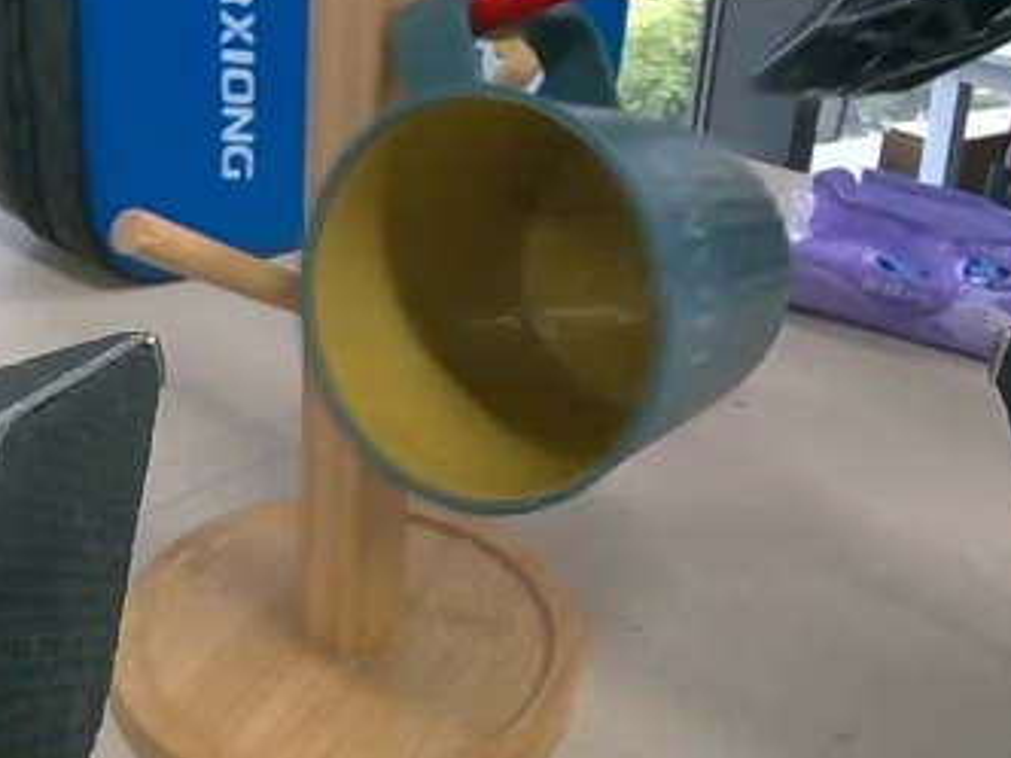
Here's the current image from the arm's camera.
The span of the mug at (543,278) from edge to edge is 8.4 cm.
